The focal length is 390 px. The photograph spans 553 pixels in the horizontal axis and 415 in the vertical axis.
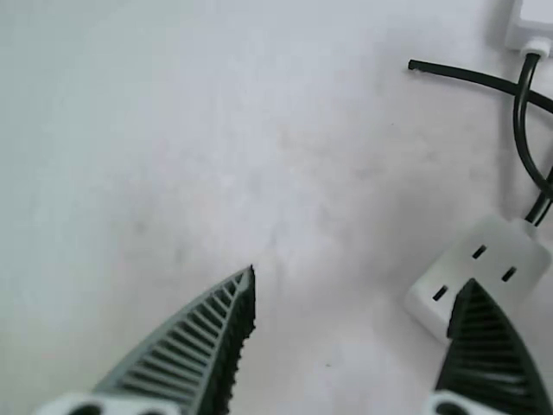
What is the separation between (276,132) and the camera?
0.696 feet

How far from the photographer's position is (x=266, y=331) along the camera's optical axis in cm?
17.3

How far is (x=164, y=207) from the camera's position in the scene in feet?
0.697

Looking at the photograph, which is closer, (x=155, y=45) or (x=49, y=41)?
(x=155, y=45)

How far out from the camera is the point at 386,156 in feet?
0.623

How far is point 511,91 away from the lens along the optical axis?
18.3 cm

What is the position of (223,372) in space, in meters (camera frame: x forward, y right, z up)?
(0.090, -0.012, -0.038)

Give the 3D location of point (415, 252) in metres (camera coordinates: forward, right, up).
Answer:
(0.169, 0.060, -0.019)

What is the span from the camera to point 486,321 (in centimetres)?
9.8

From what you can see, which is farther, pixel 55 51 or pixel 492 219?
pixel 55 51

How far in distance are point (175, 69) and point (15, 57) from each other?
152 millimetres

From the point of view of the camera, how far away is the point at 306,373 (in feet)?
0.531

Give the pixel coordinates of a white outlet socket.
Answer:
(479, 272)

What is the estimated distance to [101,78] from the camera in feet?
0.880

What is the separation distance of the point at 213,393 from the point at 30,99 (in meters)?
0.281

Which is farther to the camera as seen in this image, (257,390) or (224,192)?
(224,192)

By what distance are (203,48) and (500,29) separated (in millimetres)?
171

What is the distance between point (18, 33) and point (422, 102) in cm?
32.3
